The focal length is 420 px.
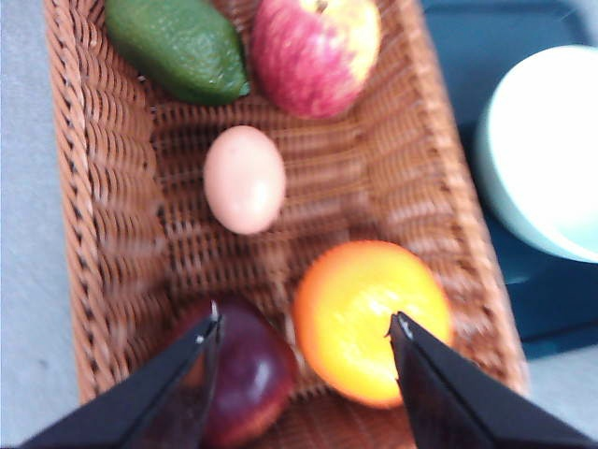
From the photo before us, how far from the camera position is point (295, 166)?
0.883 ft

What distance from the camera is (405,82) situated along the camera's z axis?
0.247 meters

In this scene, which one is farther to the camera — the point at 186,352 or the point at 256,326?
the point at 256,326

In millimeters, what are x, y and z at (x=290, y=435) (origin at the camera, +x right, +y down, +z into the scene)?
(-10, 105, 211)

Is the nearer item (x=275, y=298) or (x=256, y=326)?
(x=256, y=326)

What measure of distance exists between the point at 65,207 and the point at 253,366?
107 millimetres

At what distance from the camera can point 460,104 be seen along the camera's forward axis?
1.030 feet

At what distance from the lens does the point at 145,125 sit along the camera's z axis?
24.9cm

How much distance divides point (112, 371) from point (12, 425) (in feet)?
0.302

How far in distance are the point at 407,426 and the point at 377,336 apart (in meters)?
0.051

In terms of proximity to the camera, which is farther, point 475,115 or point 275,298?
point 475,115

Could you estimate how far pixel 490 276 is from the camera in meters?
0.217

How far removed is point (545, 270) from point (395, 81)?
16.8 centimetres

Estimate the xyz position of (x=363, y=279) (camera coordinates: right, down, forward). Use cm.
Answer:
(2.4, 2.6, 19.9)

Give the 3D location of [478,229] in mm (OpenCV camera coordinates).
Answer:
(88, 3, 223)

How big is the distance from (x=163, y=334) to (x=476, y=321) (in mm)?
162

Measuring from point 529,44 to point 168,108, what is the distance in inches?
11.08

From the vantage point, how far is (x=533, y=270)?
295mm

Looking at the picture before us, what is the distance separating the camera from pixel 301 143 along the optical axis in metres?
0.274

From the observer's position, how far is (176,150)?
0.256 m

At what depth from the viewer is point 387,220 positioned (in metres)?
0.262

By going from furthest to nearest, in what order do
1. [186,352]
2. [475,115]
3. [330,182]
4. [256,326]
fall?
[475,115] → [330,182] → [256,326] → [186,352]

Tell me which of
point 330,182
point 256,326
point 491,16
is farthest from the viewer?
point 491,16
